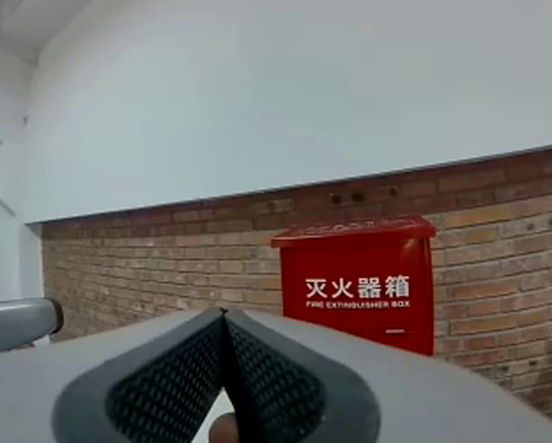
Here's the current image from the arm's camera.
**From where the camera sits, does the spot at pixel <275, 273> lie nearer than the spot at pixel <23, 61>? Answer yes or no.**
Yes.

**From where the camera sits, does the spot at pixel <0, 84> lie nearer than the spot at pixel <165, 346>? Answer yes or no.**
No.

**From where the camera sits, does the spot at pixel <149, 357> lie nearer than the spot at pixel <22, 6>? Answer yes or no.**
Yes.

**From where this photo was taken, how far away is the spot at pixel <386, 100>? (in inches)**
It's about 29.3 in away.

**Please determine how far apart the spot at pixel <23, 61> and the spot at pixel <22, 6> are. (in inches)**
Roughly 24.4 in.

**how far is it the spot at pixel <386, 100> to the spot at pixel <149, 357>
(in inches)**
Straight line: 34.2 in.

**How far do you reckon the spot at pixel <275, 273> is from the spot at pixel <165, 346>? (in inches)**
I get 39.3 in.

